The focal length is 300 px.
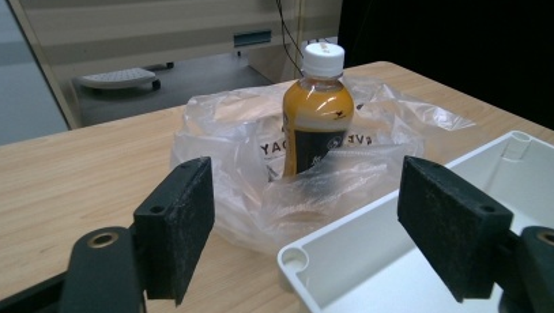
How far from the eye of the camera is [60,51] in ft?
3.728

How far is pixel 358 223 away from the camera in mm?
210

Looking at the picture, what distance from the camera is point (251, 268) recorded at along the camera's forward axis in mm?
258

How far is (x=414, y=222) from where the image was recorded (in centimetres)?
9.4

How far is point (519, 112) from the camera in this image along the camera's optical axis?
1.146m

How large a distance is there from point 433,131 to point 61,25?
132.3 centimetres

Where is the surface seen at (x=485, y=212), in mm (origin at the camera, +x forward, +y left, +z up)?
(67, -48, -13)

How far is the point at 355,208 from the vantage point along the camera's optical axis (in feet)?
0.692

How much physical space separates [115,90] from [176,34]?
735mm

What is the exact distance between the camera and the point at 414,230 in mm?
94

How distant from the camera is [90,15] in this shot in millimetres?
1126

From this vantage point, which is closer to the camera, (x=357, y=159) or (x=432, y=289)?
(x=357, y=159)

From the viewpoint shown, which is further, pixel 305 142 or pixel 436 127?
pixel 436 127

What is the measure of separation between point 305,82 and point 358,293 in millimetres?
177

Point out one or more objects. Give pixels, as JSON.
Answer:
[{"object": "crumpled clear plastic bag", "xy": [260, 165]}, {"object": "empty white bin", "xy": [422, 267]}]

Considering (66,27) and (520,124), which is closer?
(520,124)

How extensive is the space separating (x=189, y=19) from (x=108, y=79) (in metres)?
0.720

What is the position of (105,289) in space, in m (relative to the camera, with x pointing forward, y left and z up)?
(0.051, 0.030, -0.023)
